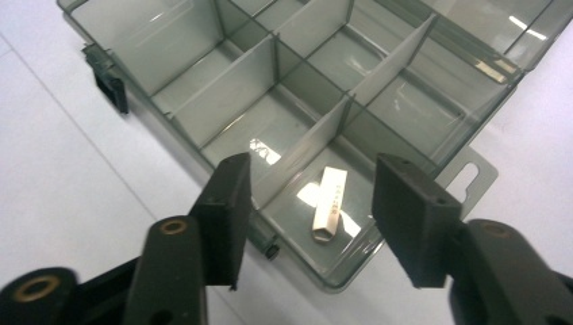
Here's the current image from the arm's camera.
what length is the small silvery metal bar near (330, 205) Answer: 38 millimeters.
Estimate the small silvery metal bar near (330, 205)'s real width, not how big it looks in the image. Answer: 11 millimeters.
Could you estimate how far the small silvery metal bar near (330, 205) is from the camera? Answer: 147 millimeters.
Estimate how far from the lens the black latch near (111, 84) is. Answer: 151 millimeters.
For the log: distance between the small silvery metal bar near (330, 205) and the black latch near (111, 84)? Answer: 128 millimeters.
